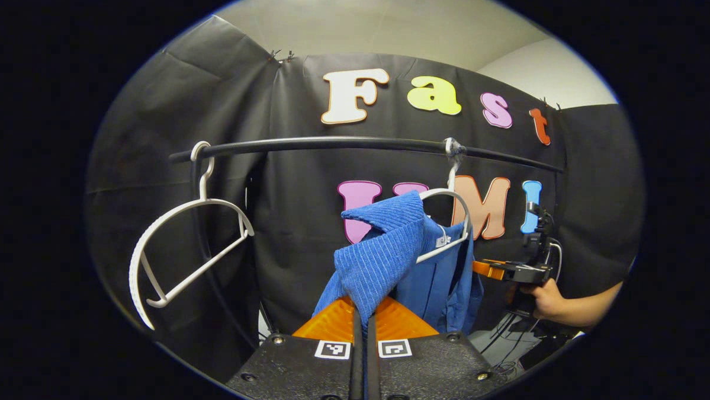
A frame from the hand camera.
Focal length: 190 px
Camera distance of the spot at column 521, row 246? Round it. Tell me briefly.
The z-distance from the camera to the spot at column 521, row 246 is 23in.

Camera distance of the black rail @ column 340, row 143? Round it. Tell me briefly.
The z-distance from the camera to the black rail @ column 340, row 143 is 9in.

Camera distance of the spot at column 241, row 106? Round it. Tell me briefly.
The z-distance from the camera to the spot at column 241, row 106 is 20in.

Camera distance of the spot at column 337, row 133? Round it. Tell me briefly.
The z-distance from the camera to the spot at column 337, row 133 is 25in.

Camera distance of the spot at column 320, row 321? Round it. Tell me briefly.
The z-distance from the camera to the spot at column 320, row 321 is 3in.

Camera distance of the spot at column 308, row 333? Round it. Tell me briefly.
The z-distance from the camera to the spot at column 308, row 333 is 3in.

